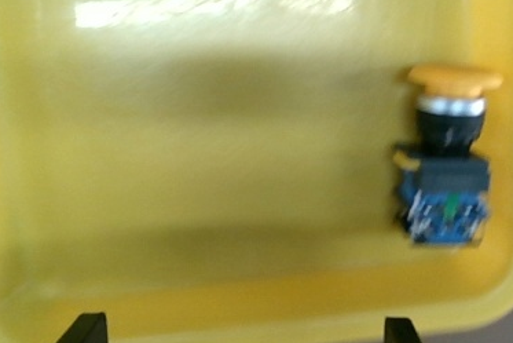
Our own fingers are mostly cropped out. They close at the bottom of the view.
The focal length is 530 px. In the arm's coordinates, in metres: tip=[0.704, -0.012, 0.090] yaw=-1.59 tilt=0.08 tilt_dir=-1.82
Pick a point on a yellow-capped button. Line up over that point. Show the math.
Yellow-capped button: at (444, 154)
Where the gripper would land: (245, 240)
Offset right in the image ≈ 0.088 m
Offset up in the image ≈ 0.042 m
Image right, in the arm's axes = (cos(yaw), sin(yaw)) = (cos(-1.59), sin(-1.59)) = (-0.019, -1.000)
Image up, in the arm's axes = (-sin(yaw), cos(yaw)) = (1.000, -0.019)
Move = offset right × image right + offset up × image up = 0.088 × (-0.019, -1.000) + 0.042 × (1.000, -0.019) = (0.040, -0.089) m
Goal = tip + move = (0.704, -0.012) + (0.040, -0.089) = (0.744, -0.101) m
Distance to move = √(0.040² + (-0.089)²) = 0.098 m
Lined up before the move (within 0.02 m)? 0.098 ≥ 0.02, so no
